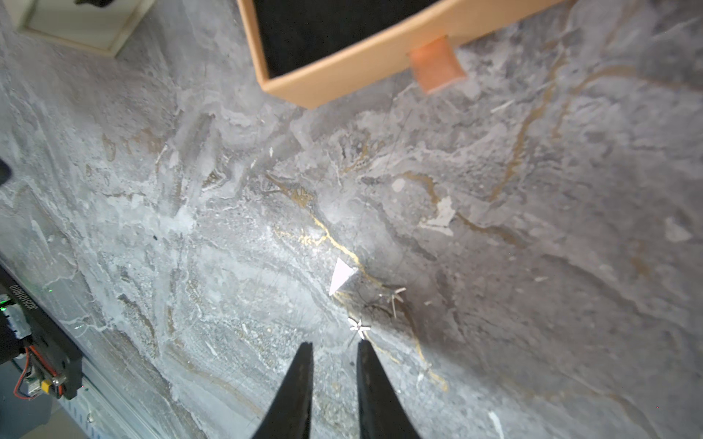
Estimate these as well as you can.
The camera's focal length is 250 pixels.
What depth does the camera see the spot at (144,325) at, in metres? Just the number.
0.188

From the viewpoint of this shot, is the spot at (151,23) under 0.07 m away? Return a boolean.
False

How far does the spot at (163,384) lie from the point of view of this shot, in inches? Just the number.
7.7

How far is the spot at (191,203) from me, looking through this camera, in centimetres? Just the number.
14.0

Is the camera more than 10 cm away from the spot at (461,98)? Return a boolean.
False

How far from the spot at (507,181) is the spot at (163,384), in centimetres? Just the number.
26.4

